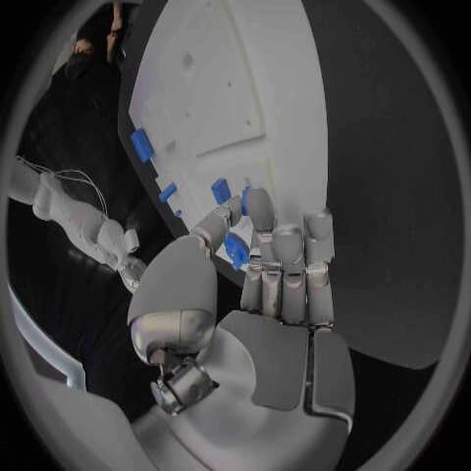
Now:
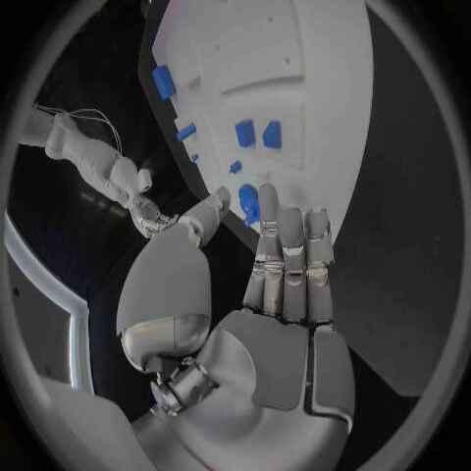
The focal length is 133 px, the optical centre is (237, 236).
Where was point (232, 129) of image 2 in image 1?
[209, 188]
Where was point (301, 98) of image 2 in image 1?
[265, 153]
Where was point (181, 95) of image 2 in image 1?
[159, 157]
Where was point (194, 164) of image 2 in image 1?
[179, 218]
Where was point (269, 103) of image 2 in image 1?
[238, 163]
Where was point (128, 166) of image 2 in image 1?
[114, 228]
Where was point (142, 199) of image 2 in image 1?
[131, 260]
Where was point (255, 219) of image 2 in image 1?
[242, 262]
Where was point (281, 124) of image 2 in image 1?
[251, 179]
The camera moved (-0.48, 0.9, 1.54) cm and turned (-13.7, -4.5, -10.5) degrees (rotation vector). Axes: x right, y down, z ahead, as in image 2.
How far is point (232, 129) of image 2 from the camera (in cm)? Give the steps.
In image 1: (209, 188)
Lens distortion: too large to triangulate
Depth by eye ~ 15.7 cm
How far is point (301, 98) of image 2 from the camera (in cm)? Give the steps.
In image 1: (265, 153)
Lens distortion: too large to triangulate
Depth by eye ~ 7.8 cm
